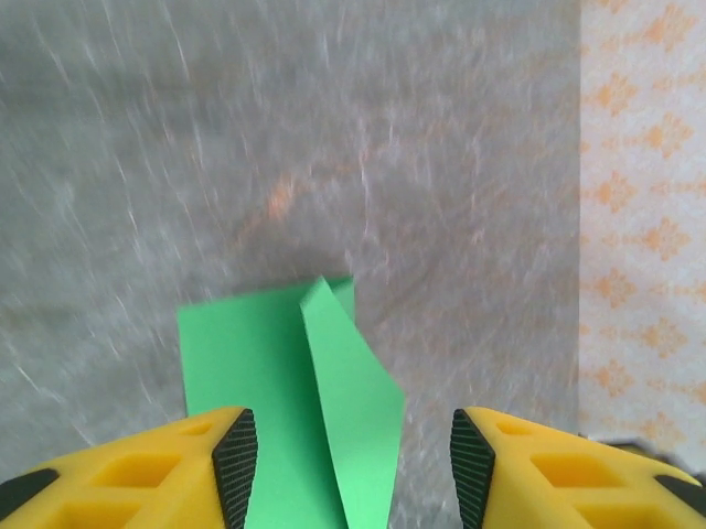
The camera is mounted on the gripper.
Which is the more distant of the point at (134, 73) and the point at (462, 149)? the point at (462, 149)
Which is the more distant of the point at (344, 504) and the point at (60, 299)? the point at (344, 504)
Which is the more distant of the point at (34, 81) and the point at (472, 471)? the point at (34, 81)
